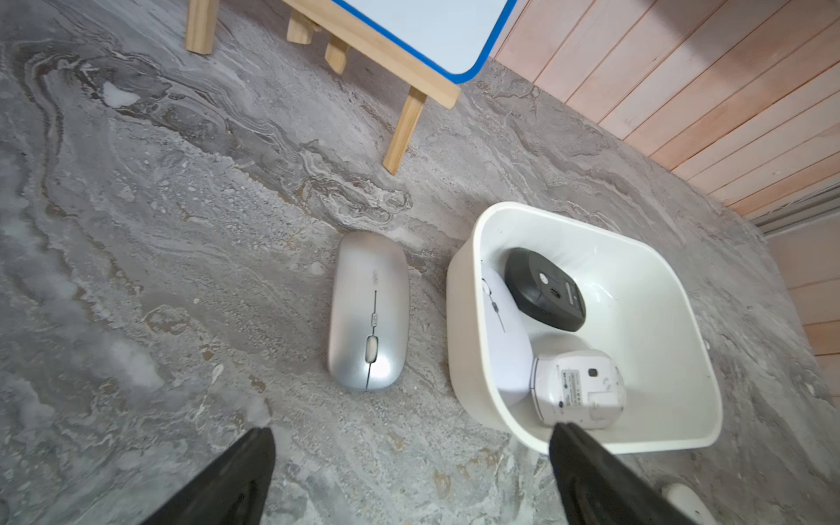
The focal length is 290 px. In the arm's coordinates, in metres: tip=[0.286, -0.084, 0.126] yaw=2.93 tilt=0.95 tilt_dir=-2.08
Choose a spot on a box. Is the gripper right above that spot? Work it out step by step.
Box: pixel (477, 390)
Going straight down, the gripper lands at: (344, 423)
Error right in the image ≈ 0.071 m
Error up in the image ≈ 0.018 m
Image right, in the arm's axes = (cos(yaw), sin(yaw)) = (cos(2.93), sin(2.93)) = (-0.978, 0.210)
Image up, in the arm's axes = (-sin(yaw), cos(yaw)) = (-0.210, -0.978)
Move = error right × image right + error up × image up = 0.071 × (-0.978, 0.210) + 0.018 × (-0.210, -0.978) = (-0.073, -0.003) m
Goal = tip + move = (0.286, -0.084) + (-0.073, -0.003) = (0.213, -0.087) m
Distance to move = √((-0.073)² + (-0.003)²) = 0.073 m
Lined up (within 0.02 m)? 0.073 ≥ 0.02, so no
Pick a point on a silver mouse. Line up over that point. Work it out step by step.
Silver mouse: pixel (368, 313)
Going straight down, the gripper lands at: (344, 423)
Error right in the image ≈ 0.006 m
Error up in the image ≈ 0.063 m
Image right, in the arm's axes = (cos(yaw), sin(yaw)) = (cos(2.93), sin(2.93)) = (-0.978, 0.210)
Image up, in the arm's axes = (-sin(yaw), cos(yaw)) = (-0.210, -0.978)
Move = error right × image right + error up × image up = 0.006 × (-0.978, 0.210) + 0.063 × (-0.210, -0.978) = (-0.019, -0.060) m
Goal = tip + move = (0.286, -0.084) + (-0.019, -0.060) = (0.267, -0.144) m
Distance to move = √((-0.019)² + (-0.060)²) = 0.063 m
Already lined up (within 0.02 m)? 0.063 ≥ 0.02, so no
